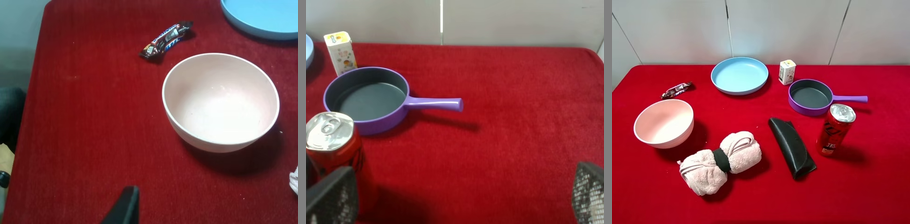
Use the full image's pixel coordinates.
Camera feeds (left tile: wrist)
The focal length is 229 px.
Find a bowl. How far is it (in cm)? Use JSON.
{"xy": [221, 105], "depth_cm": 35.9}
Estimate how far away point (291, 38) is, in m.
0.419
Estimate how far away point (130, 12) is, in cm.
50.0
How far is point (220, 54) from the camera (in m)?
0.333
